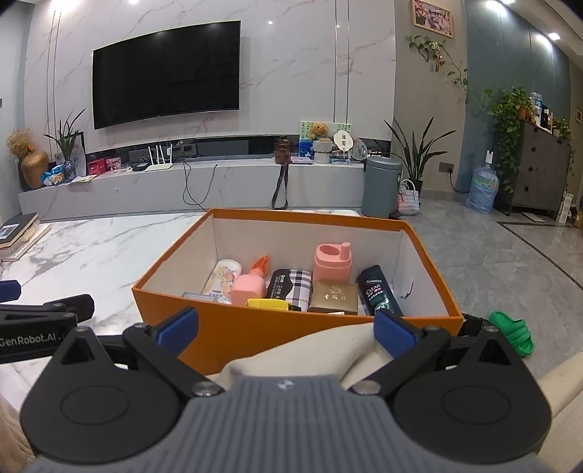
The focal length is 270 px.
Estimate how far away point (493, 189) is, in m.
1.901
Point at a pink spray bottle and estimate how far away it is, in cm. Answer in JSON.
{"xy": [250, 286], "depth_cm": 34.4}
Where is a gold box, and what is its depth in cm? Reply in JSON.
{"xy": [334, 297], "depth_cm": 32.7}
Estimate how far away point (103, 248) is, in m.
0.524
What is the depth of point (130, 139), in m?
1.799
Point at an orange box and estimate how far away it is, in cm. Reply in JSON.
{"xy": [255, 328], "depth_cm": 21.8}
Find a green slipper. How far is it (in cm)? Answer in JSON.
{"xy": [512, 331], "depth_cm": 72.0}
